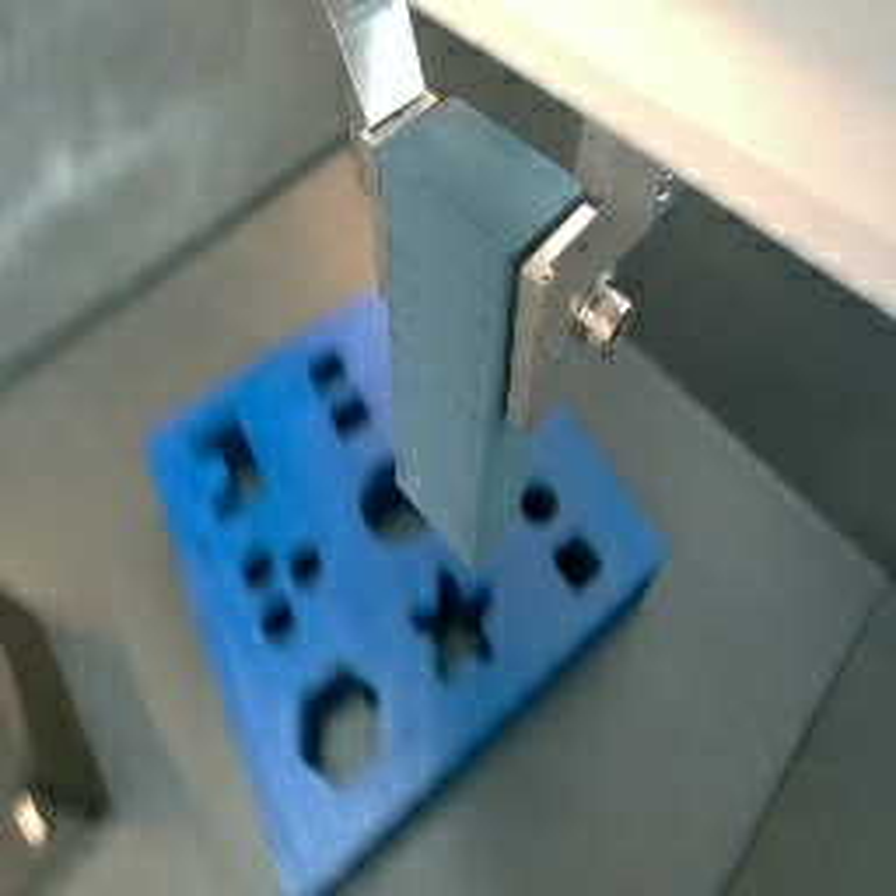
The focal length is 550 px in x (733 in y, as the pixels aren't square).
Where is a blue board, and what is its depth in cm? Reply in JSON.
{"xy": [316, 593], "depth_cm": 29.6}
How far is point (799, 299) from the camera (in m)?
0.320
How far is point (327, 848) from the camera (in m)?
0.245
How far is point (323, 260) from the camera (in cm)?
47.4
